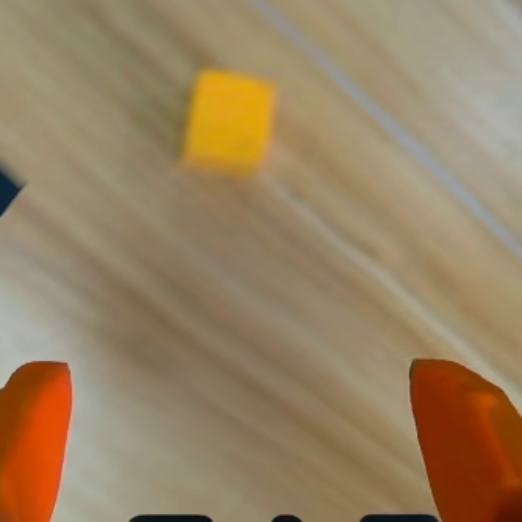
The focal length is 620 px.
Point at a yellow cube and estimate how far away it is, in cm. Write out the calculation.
Location: (230, 121)
Endpoints: (186, 115), (272, 131)
Apparent size = √((272 − 186)² + (131 − 115)²) = 87 px
True size ≈ 4.2 cm
Depth = focal length × true size ÷ apparent size = 620 × 4.2 ÷ 87 = 29.9 cm
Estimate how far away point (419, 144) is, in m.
0.351
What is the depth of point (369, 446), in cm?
37.0
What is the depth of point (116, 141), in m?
0.322
